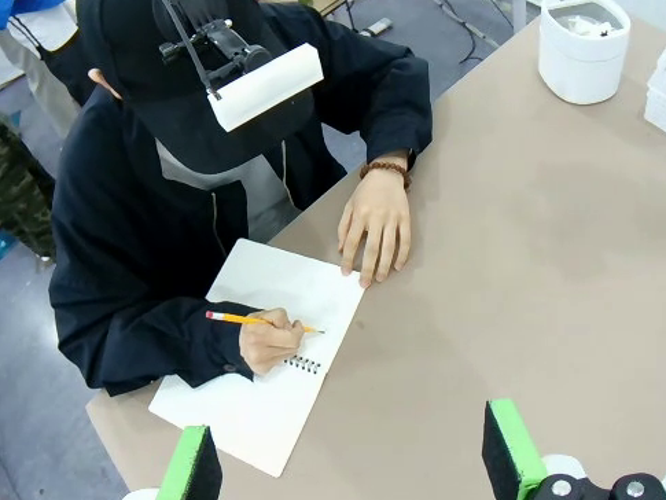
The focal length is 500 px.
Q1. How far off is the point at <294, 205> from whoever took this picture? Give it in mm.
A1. Roughly 810mm.

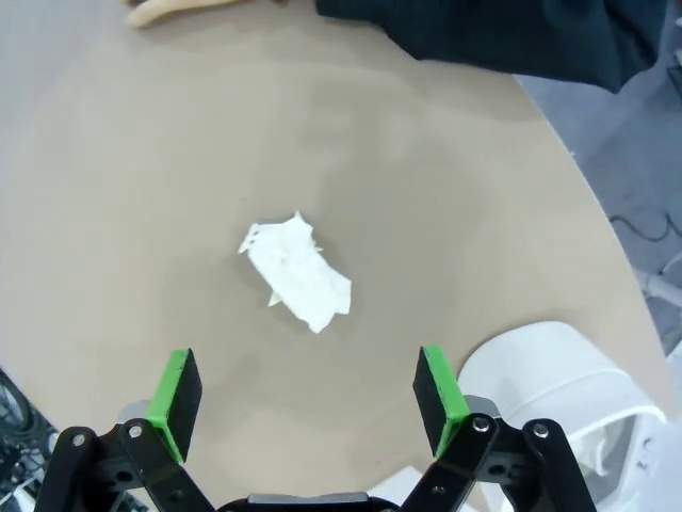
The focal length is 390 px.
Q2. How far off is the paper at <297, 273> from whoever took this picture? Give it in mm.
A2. Roughly 267mm.

